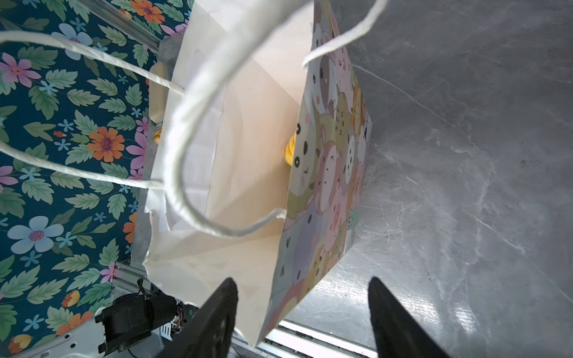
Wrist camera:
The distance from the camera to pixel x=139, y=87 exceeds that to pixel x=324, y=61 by 59.7 cm.
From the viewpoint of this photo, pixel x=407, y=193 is 31.7 cm away.
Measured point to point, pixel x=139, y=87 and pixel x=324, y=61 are 87.2 cm apart.
